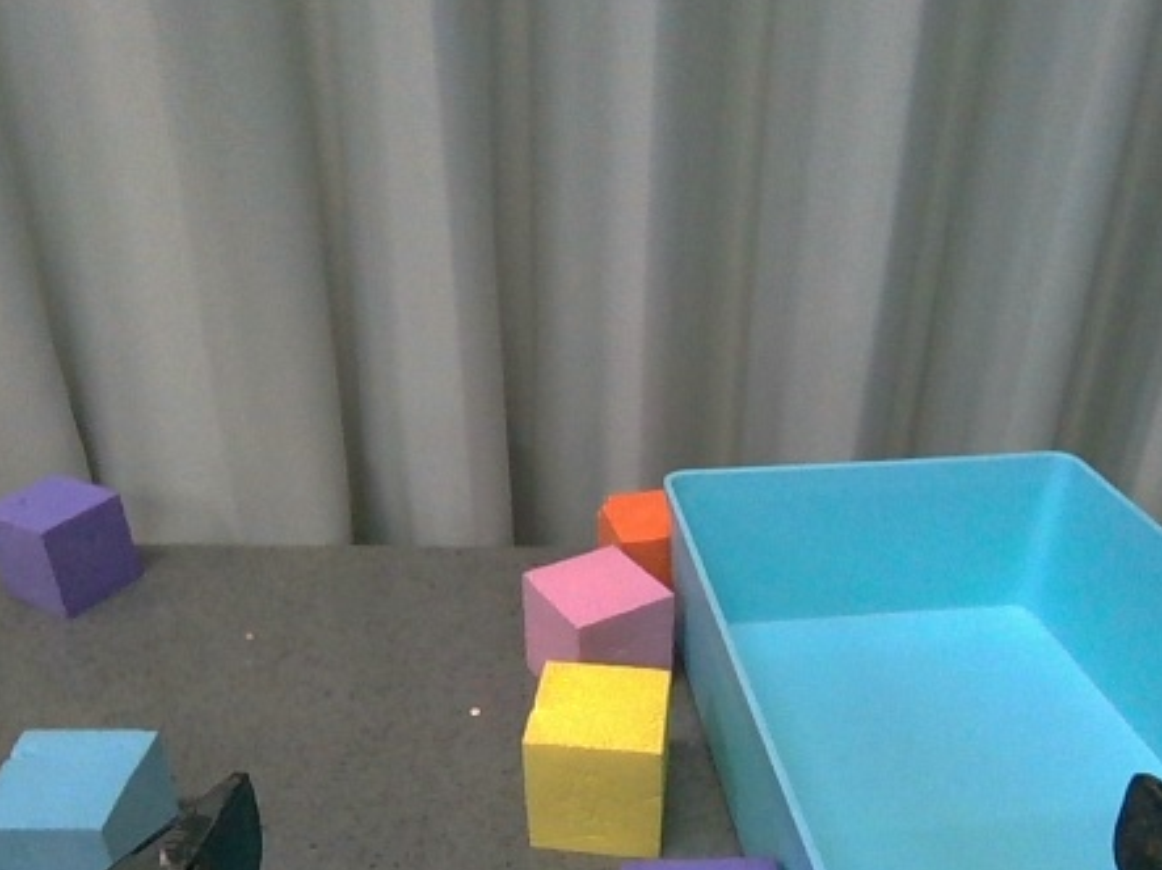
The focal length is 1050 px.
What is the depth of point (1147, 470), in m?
0.676
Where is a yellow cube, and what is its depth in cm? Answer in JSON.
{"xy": [594, 745], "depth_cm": 43.3}
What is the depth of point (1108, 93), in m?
0.563
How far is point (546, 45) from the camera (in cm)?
60.3
